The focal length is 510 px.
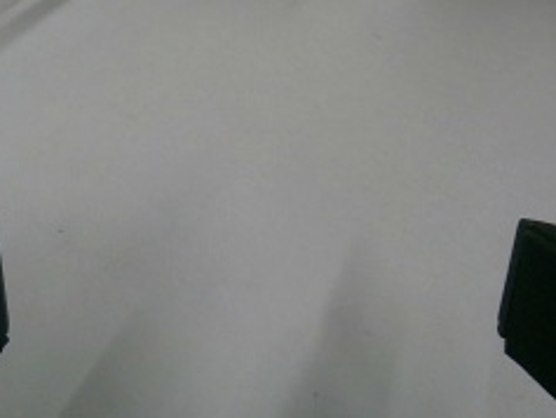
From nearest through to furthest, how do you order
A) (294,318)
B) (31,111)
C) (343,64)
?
(294,318) < (31,111) < (343,64)

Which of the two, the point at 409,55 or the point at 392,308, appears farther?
the point at 409,55

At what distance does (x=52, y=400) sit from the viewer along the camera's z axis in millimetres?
111

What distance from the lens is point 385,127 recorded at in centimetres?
19.6

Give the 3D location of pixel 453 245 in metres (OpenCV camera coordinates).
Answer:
(0.054, 0.011, 0.168)

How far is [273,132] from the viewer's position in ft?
0.593

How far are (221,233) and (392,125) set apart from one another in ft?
0.278

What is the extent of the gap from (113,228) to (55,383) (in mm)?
46

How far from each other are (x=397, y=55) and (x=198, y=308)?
0.494ft

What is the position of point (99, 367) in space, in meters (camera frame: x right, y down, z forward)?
(-0.043, 0.038, 0.118)

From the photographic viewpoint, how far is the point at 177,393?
11.9cm

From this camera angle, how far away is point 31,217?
5.41 inches

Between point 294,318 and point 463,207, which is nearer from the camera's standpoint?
point 294,318

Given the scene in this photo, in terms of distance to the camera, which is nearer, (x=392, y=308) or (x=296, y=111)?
(x=392, y=308)

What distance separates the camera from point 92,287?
5.10 inches

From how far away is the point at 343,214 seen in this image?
16.5cm

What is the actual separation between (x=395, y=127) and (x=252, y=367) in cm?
11.0

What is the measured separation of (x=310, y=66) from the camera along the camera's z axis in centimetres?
20.9

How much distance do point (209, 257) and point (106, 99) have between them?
0.072m

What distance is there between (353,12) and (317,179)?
0.359 feet

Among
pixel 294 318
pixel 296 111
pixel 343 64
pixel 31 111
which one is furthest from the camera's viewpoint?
pixel 343 64

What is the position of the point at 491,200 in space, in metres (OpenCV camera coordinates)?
(0.071, -0.003, 0.184)

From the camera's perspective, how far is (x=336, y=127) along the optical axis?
19.0 centimetres
